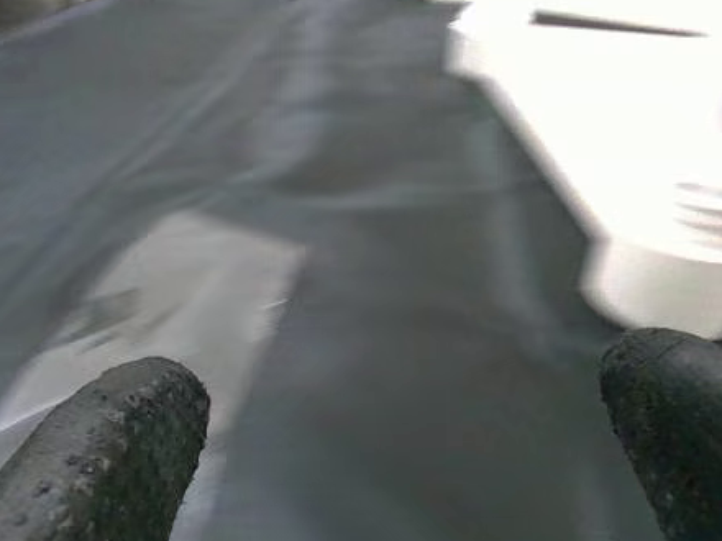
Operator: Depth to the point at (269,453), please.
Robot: about 19.0 cm
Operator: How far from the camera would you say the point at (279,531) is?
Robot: about 16.9 cm
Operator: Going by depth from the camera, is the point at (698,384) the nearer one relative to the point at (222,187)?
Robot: yes
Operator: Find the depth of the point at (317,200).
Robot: about 32.5 cm
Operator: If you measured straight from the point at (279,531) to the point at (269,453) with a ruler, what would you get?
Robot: about 2.7 cm
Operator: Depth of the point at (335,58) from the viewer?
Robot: about 54.8 cm
